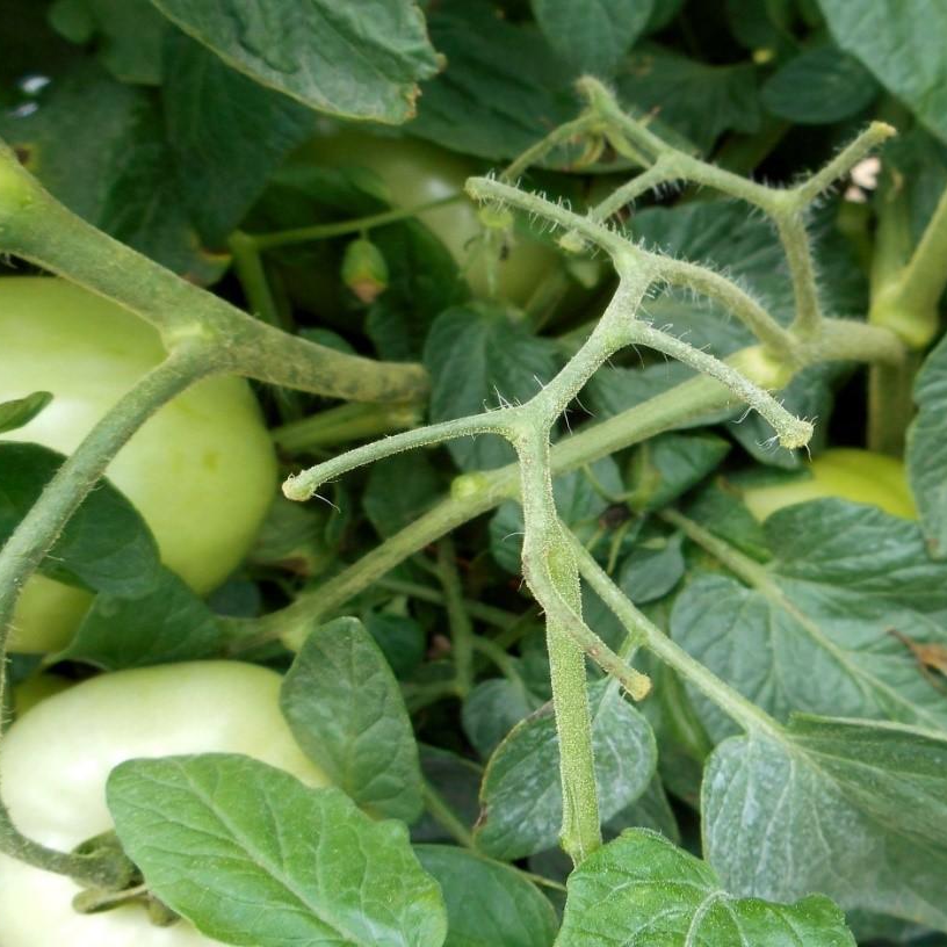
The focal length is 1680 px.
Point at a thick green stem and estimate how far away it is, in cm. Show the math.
Location: (563, 461)
Edge pixels: (229, 649), (882, 330)
Apparent size = √((882 - 229)² + (649 - 330)²) = 727 px
True size ≈ 14.5 cm
Distance from the camera = focal length · true size / apparent size = 1680 · 14.5 / 727 = 33.5 cm
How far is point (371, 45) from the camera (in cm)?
29.6
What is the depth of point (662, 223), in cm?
37.9
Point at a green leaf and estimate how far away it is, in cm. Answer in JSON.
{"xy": [855, 626], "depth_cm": 36.4}
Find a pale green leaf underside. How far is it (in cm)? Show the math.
Location: (539, 775)
Edge pixels: (477, 829), (647, 721)
Apparent size = √((647 - 477)² + (829 - 721)²) = 201 px
True size ≈ 3.6 cm
Distance from the camera = focal length · true size / apparent size = 1680 · 3.6 / 201 = 30.1 cm
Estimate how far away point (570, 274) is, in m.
0.39
